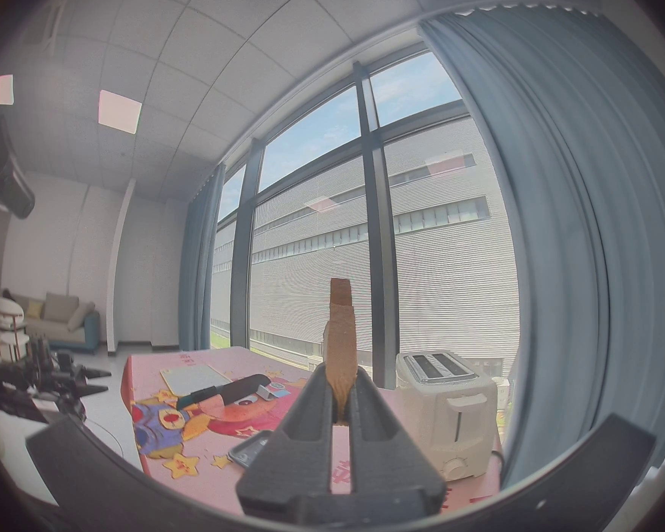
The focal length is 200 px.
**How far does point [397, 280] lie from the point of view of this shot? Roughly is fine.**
Maybe 94 centimeters.

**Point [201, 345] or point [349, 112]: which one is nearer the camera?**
Point [349, 112] is nearer the lens.

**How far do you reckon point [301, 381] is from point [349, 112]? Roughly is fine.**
It's about 174 centimeters.

